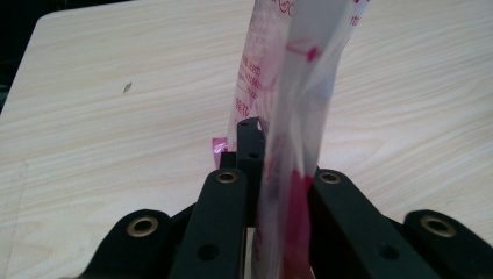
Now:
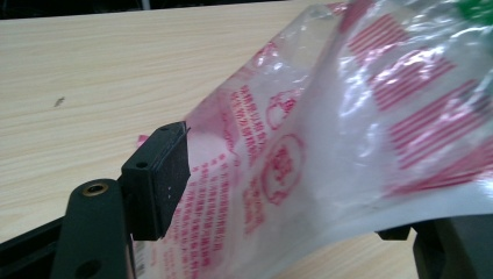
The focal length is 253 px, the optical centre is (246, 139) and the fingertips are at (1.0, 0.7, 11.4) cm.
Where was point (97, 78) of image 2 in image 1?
[160, 62]
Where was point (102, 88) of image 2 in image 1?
[167, 73]
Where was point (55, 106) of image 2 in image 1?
[123, 92]
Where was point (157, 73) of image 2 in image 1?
[219, 56]
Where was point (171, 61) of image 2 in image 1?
[232, 42]
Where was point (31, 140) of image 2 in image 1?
[105, 126]
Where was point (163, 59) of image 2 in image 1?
[224, 41]
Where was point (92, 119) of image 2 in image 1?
[160, 105]
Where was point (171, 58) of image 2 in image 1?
[232, 39]
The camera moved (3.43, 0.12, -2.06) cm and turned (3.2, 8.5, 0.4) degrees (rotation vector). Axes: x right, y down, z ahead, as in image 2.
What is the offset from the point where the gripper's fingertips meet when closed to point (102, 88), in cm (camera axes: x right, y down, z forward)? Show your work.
Match in image 1: (167, 73)
Lens distortion: small
Without the rotation = (167, 73) rotated by (-3.2, -8.5, -0.4) degrees = (124, 85)
Parallax in x = 124 - 102 = 22 px
Pixels from centre = 124 - 246 = -122 px
Depth = (focal length * move right - pixels from centre * move ahead) / parallax = (253 * 3.43 - (-122) * (-2.06)) / 22 = (867.79 - 251.32) / 22 = 616.47 / 22 = 28.0 cm
Right of the camera = (x - centre x) * depth / focal length = (102 - 246) * 28.0 / 253 = -15.9 cm
Down from the camera = (y - centre y) * depth / focal length = (88 - 139) * 28.0 / 253 = -5.6 cm
From the fingertips = (right, down, depth) - fingertips = (-15.9, -5.6, 28.0) - (1.0, 0.7, 11.4) = (-16.9, -6.3, 16.6) cm
Between the fingers? no
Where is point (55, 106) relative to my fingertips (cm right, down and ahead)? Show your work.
Match in image 1: (123, 92)
Lens distortion: small, but the parallax is too slight for a reliable depth
Depth by eye ~ 24.6 cm
Right of the camera ~ -18.8 cm
Down from the camera ~ -3.3 cm
From the fingertips = (right, down, depth) - fingertips = (-18.8, -3.3, 24.6) - (1.0, 0.7, 11.4) = (-19.8, -4.0, 13.2) cm
Between the fingers? no
